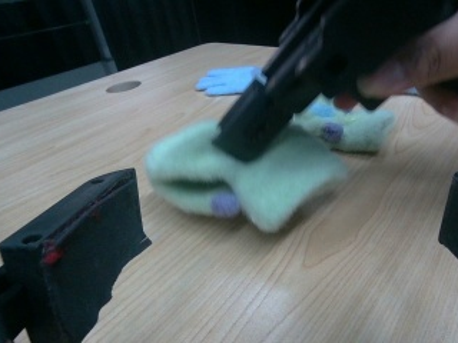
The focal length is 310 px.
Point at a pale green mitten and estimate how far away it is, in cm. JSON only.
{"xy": [216, 186], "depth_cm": 17.0}
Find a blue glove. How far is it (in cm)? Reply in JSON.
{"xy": [225, 82], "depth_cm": 39.3}
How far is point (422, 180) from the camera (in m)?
0.21
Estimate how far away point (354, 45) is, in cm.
10.9
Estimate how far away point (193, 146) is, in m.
0.17
